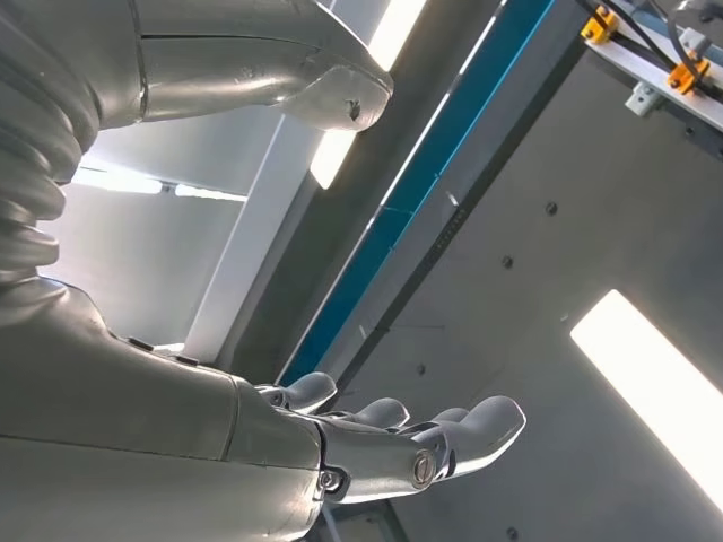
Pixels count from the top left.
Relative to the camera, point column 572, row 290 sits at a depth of 219.7 cm.
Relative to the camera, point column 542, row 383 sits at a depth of 229.7 cm.
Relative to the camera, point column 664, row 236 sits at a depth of 191.2 cm.
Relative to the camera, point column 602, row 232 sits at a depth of 210.3 cm.
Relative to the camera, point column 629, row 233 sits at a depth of 201.6 cm.
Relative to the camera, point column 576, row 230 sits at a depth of 219.2 cm.
